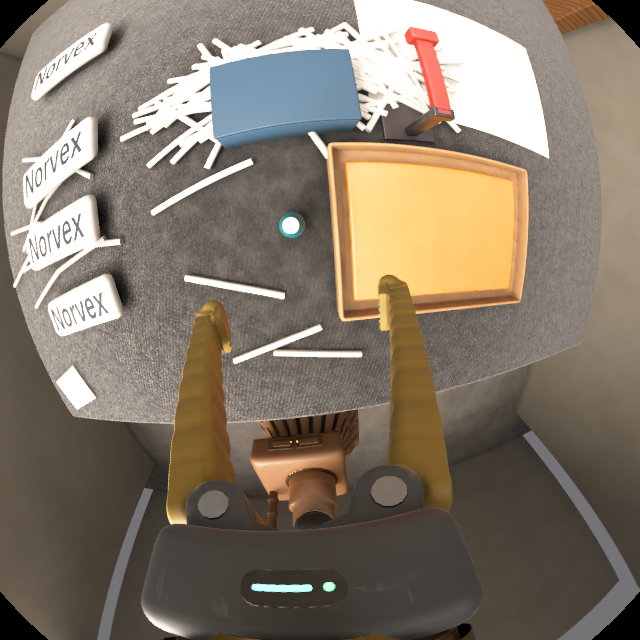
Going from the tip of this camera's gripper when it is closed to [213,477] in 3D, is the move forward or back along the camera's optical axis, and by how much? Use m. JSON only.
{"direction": "back", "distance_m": 0.170}

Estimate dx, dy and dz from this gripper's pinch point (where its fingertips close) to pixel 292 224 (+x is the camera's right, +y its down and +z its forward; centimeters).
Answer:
(-2.8, -14.3, 15.8)

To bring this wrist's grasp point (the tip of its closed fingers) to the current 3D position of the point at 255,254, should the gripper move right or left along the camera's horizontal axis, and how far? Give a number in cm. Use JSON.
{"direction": "left", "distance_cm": 12.5}

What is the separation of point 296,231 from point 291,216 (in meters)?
0.043

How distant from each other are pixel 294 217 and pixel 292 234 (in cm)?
3.1

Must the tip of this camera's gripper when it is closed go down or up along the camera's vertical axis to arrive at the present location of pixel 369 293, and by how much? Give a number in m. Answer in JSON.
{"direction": "up", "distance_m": 0.047}

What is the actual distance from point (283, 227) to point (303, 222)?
57 mm

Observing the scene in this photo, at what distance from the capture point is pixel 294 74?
313 mm

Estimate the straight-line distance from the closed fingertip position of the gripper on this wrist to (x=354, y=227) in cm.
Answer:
33.4

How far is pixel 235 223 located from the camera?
0.501 m

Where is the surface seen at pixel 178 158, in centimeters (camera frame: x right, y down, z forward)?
(-30.9, -35.3, 41.3)

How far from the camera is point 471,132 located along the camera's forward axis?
1.427ft

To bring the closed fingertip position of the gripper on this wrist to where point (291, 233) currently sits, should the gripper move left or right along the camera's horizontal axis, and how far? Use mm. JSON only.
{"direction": "left", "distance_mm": 30}

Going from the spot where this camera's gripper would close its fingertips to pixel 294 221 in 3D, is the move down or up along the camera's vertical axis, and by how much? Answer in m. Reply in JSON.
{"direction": "up", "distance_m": 0.148}

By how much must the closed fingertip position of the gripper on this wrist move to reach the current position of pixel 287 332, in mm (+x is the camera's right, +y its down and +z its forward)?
(-62, 43, 375)

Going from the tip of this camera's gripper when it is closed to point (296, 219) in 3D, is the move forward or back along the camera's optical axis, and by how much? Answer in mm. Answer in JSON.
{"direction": "forward", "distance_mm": 156}

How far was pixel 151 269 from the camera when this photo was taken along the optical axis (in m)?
0.518

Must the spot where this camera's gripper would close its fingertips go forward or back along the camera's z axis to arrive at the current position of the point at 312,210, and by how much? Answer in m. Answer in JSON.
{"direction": "forward", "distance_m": 0.271}

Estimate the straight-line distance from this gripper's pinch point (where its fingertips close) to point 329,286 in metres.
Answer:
0.347

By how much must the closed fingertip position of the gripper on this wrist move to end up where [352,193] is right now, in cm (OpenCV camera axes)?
(8.3, -24.7, 23.9)
